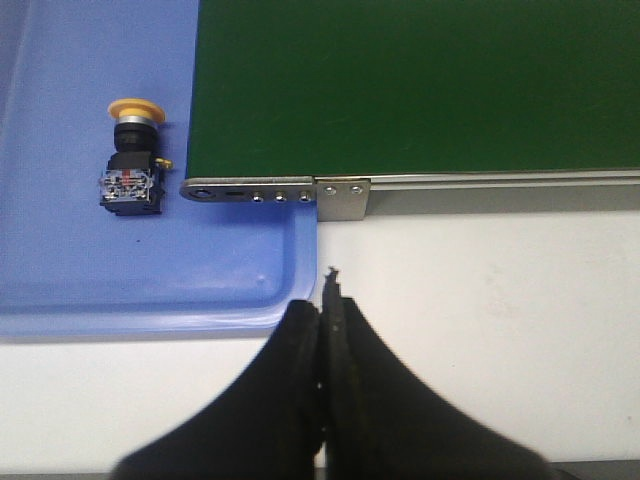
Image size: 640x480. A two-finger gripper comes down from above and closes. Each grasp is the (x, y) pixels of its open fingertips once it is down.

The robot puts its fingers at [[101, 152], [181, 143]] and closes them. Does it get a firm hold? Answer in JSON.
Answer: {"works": true}

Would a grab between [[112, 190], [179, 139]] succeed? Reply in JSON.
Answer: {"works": false, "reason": "finger_hits_object"}

